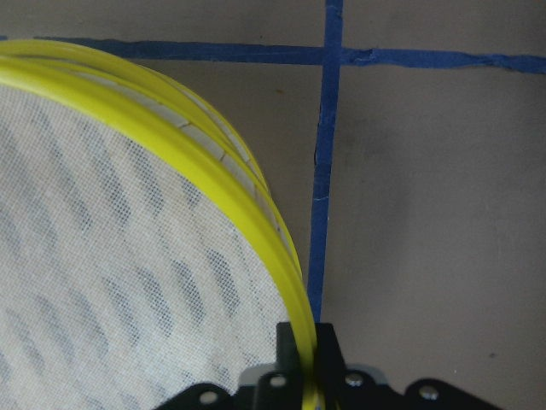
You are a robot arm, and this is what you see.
I'd like the distance from the camera to the surface at (275,80).
A: 23.0 cm B: 8.1 cm C: 16.2 cm D: 11.5 cm
Answer: A
I'd like the distance from the camera to the surface at (26,240).
A: 16.2 cm B: 8.0 cm
Answer: A
I'd like the distance from the camera to the surface at (323,217).
A: 98.0 cm B: 24.8 cm C: 49.3 cm D: 12.5 cm
Answer: B
I'd like the distance from the camera to the surface at (170,143).
A: 6.2 cm B: 11.4 cm
Answer: B
I'd like the distance from the camera to the surface at (251,319).
A: 27.5 cm B: 16.4 cm C: 77.3 cm D: 46.1 cm
Answer: B
